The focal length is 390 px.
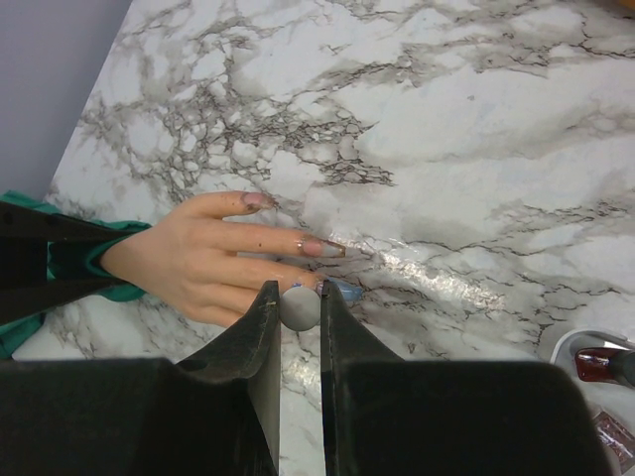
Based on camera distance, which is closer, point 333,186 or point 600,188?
point 600,188

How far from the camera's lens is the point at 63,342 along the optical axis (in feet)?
1.555

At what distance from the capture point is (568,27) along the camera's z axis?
25.3 centimetres

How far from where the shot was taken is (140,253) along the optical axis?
11.03 inches

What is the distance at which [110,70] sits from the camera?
58.4 centimetres

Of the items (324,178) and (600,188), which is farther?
(324,178)

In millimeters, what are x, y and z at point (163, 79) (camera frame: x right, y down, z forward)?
(-202, -206, 497)

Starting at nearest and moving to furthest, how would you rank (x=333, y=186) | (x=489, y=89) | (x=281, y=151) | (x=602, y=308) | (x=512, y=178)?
(x=602, y=308) → (x=512, y=178) → (x=489, y=89) → (x=333, y=186) → (x=281, y=151)

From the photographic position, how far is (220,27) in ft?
1.506

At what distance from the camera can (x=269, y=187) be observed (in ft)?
1.166

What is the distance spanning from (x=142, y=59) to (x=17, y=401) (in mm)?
613

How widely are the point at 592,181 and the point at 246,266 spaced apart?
0.207 meters

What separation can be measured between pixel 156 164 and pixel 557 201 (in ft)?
1.352

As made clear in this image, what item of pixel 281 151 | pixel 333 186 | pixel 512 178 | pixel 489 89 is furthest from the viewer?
pixel 281 151

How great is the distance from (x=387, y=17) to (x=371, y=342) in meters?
0.329

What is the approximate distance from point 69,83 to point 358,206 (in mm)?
568

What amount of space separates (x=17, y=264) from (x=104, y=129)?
34.9 centimetres

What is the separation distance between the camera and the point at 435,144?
282 mm

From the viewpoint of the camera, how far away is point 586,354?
18.2cm

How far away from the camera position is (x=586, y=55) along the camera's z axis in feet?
0.799

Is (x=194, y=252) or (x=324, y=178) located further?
(x=324, y=178)

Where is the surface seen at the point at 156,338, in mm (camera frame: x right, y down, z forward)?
(-164, 98, 386)

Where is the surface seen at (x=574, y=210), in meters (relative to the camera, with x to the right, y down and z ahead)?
(0.150, -0.017, 0.226)
